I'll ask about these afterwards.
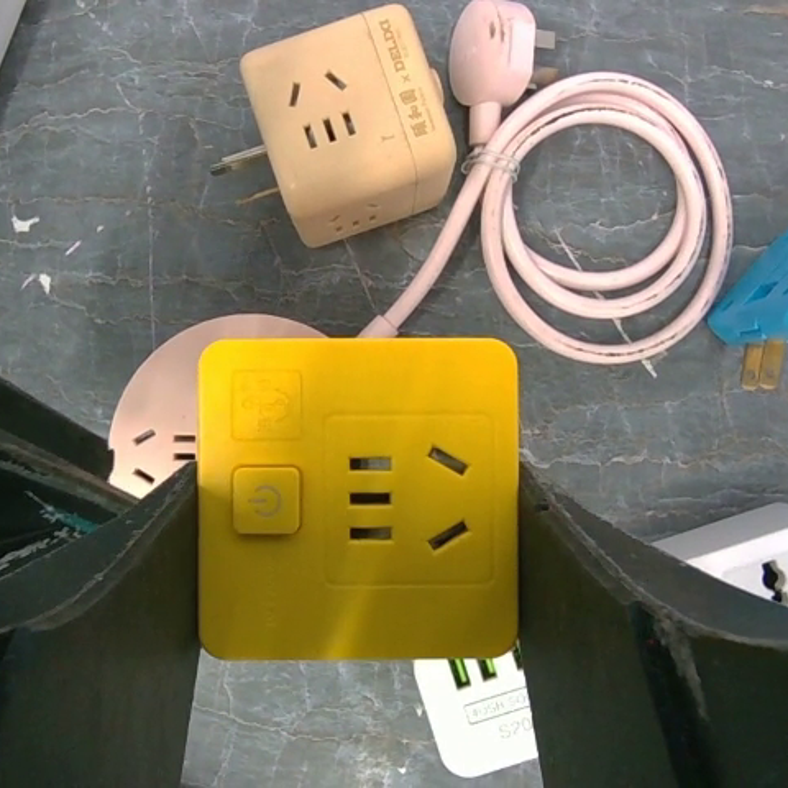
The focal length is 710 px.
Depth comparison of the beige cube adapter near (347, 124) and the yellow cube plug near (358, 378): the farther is the beige cube adapter.
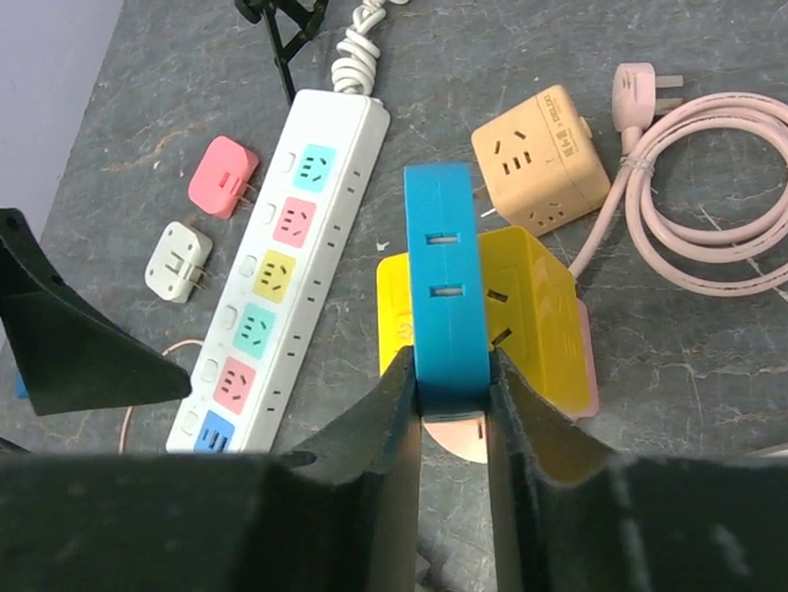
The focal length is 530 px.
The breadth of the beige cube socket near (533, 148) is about 0.058 metres.
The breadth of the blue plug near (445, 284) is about 0.017 metres.
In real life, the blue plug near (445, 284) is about 0.065 metres long.
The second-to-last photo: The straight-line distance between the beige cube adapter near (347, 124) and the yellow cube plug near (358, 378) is 0.124 metres.
